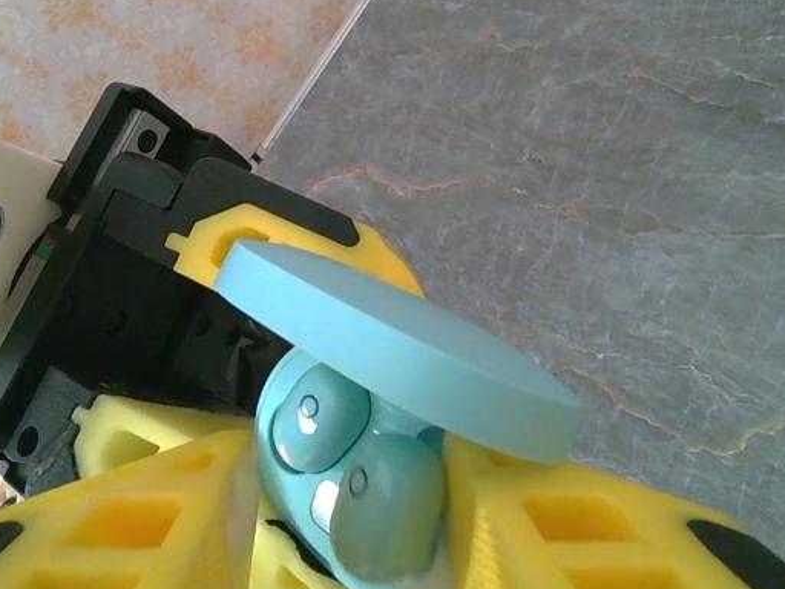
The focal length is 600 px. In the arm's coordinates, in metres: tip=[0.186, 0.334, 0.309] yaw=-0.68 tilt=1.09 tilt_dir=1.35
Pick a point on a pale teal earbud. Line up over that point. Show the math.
Pale teal earbud: at (385, 519)
Where the gripper would land: (352, 456)
Offset right in the picture ≈ 0.009 m
Offset up in the picture ≈ -0.008 m
Picture right, in the arm's axes = (cos(yaw), sin(yaw)) = (cos(-0.68), sin(-0.68)) = (0.778, -0.629)
Picture up, in the arm's axes = (-sin(yaw), cos(yaw)) = (0.629, 0.778)
Move = offset right × picture right + offset up × picture up = 0.009 × (0.778, -0.629) + (-0.008) × (0.629, 0.778) = (0.002, -0.012) m
Goal = tip + move = (0.186, 0.334) + (0.002, -0.012) = (0.188, 0.322) m
Length of the move = √(0.002² + (-0.012)²) = 0.012 m
Lined up already (within 0.02 m)? 0.012 < 0.02, so yes
